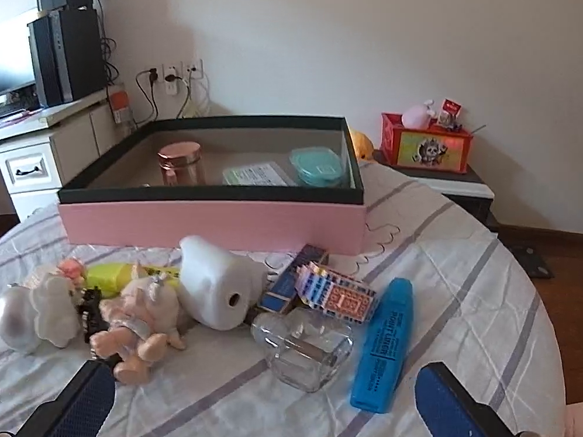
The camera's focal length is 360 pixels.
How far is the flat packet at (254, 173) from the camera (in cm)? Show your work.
Actual size: about 6.2 cm
Edges: (223, 173), (285, 174)
Size in the image = sqrt((285 - 223)^2 + (174 - 173)^2) = 62 px
Distance = focal length * actual size / size in the image = 360 * 6.2 / 62 = 36.0 cm
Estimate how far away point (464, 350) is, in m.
0.201
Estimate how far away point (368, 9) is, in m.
1.090
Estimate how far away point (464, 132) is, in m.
1.176
